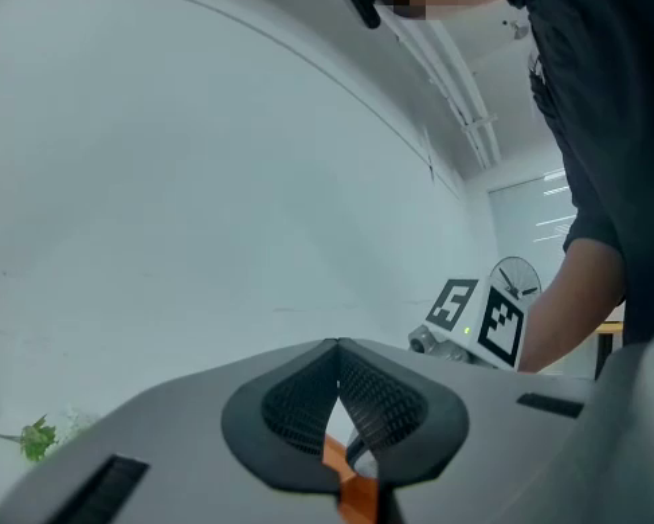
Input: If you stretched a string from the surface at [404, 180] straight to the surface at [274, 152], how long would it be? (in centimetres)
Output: About 84.5 centimetres
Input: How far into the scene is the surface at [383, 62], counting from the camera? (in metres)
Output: About 1.266 metres
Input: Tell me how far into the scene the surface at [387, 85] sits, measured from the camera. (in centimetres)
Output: About 121.4 centimetres
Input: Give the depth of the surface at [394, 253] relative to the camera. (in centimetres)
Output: About 93.4 centimetres
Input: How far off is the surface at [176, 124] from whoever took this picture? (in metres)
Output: About 0.390 metres
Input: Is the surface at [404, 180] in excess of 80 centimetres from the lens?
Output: Yes
